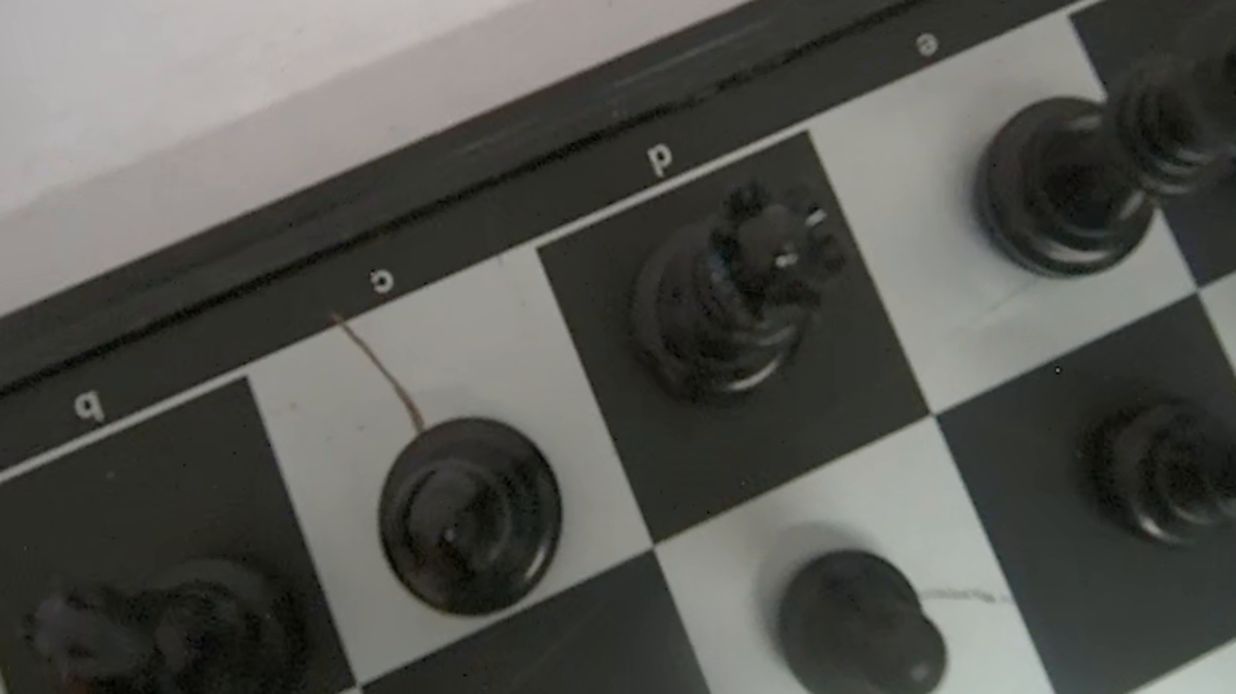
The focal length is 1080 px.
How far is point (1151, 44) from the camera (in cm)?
13.4
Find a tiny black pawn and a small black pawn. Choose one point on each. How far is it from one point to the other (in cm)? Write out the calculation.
Tiny black pawn: pixel (1178, 473), depth ≈ 11.7 cm
Small black pawn: pixel (867, 654), depth ≈ 11.2 cm
Gap across the image ≈ 3.9 cm
Depth gap = 11.7 - 11.2 = 0.5 cm
Distance = √(gap across the image² + depth gap²) = √(3.9² + 0.5²) = 3.9 cm
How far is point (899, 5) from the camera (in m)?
0.13
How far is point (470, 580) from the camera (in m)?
0.11
